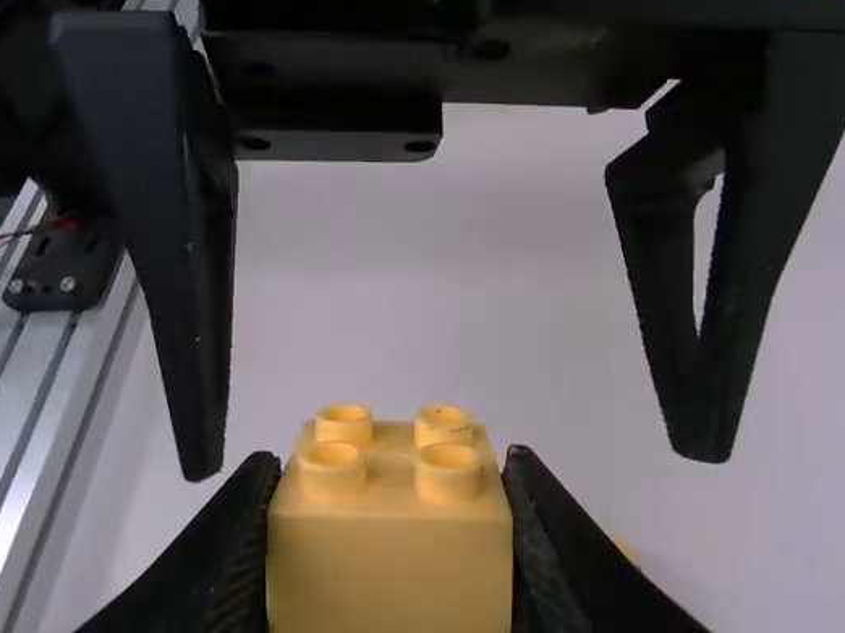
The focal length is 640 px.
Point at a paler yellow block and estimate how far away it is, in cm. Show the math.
Location: (387, 515)
Opposite edges: (269, 518), (510, 518)
Apparent size = 510 − 269 = 241 px
True size ≈ 3.0 cm
Depth = focal length × true size / apparent size = 640 × 3.0 / 241 = 8.0 cm
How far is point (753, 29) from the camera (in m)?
0.109
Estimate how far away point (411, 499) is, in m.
0.083
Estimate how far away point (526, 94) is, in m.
0.146
